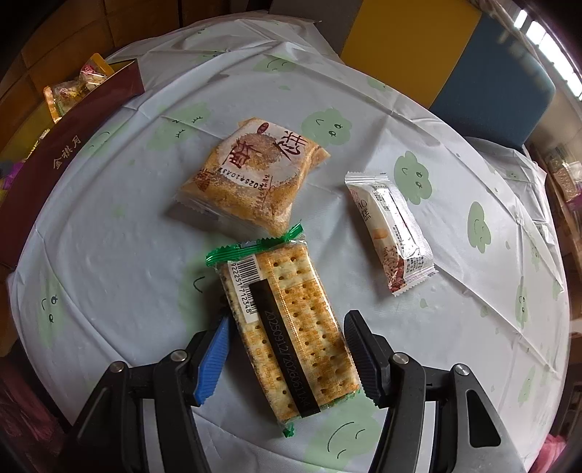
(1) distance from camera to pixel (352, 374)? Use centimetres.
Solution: 9.7
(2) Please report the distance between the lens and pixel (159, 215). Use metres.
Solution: 0.130
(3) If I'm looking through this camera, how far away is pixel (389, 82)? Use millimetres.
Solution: 559
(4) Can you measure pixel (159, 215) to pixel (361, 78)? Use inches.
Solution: 12.2
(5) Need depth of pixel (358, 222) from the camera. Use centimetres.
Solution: 15.1
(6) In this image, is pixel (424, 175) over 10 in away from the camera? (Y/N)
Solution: N.
